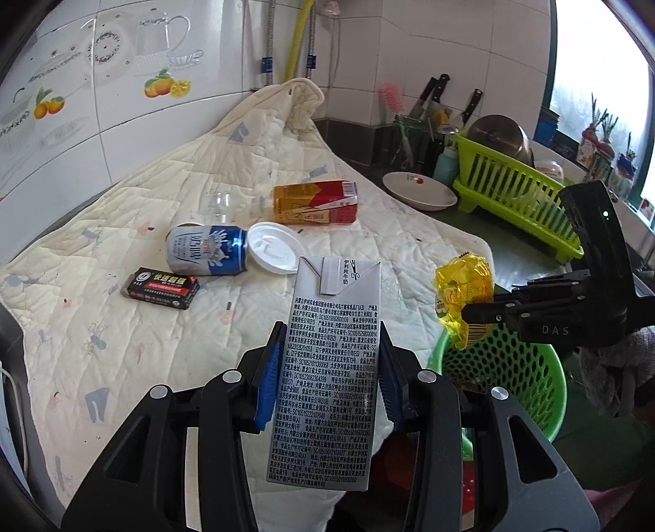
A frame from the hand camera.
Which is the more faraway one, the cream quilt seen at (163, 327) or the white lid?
white lid
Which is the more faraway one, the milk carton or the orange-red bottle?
orange-red bottle
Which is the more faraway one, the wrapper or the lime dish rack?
lime dish rack
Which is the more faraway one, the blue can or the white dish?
white dish
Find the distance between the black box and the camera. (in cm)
27.9
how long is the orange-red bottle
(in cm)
13.5
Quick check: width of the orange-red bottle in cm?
7.3
